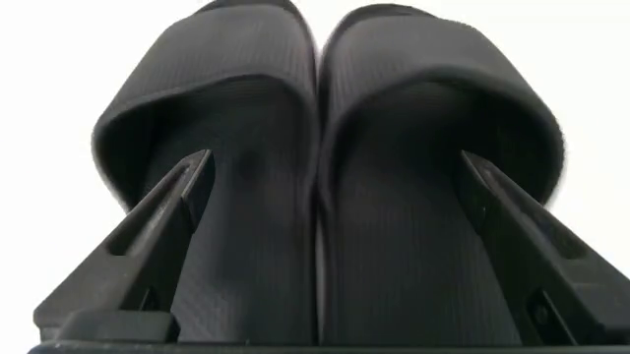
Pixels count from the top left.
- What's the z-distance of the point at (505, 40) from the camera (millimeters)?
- 227 mm.
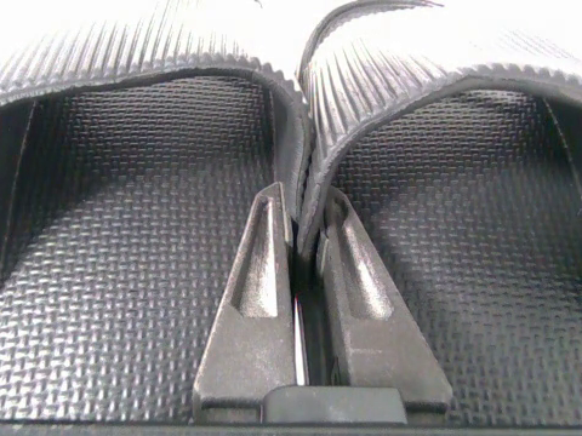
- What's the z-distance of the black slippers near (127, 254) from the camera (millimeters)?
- 171 mm.
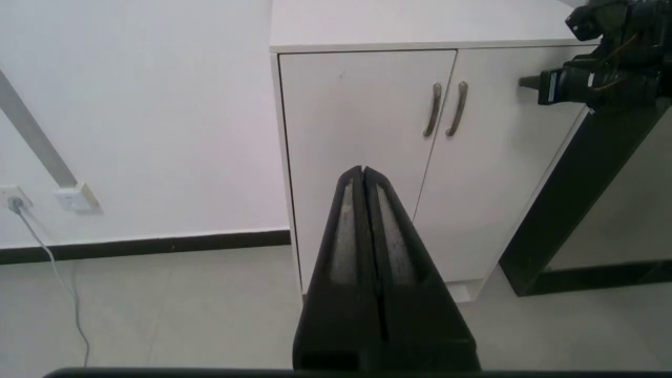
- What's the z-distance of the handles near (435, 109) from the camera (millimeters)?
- 551 mm.
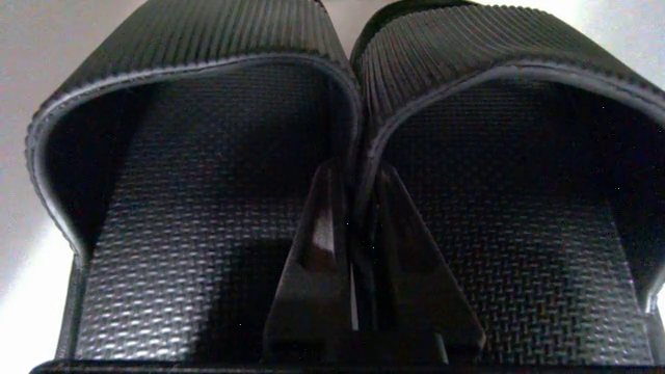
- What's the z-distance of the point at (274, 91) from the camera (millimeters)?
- 193 mm.
